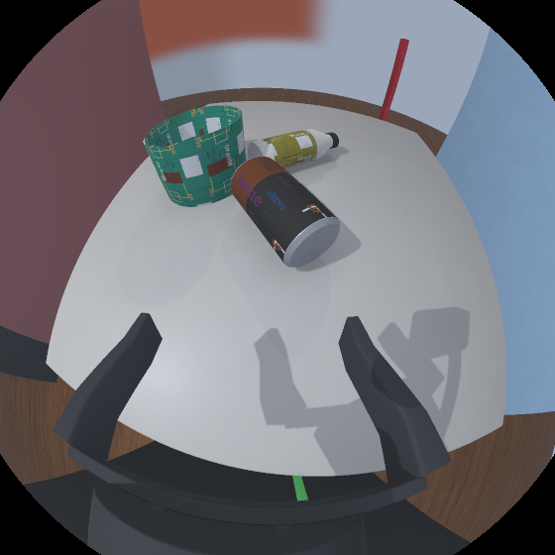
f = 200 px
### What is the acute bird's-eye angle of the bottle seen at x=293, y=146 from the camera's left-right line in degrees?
33

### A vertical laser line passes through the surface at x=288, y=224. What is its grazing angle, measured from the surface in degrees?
52

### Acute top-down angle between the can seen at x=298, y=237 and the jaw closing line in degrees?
58

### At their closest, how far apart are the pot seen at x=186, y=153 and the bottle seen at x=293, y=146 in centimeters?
0.5

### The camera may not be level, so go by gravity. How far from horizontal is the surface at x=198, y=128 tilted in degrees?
90

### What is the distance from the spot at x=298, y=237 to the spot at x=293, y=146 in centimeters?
17.7

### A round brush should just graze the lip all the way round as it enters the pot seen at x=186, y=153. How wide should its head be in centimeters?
12.9

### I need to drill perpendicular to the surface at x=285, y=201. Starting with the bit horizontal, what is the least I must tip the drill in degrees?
72

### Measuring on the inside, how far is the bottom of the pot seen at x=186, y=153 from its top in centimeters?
9.3

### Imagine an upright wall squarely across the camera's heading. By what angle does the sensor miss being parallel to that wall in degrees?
65

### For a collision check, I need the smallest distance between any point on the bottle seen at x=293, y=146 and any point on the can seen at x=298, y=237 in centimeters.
2.0

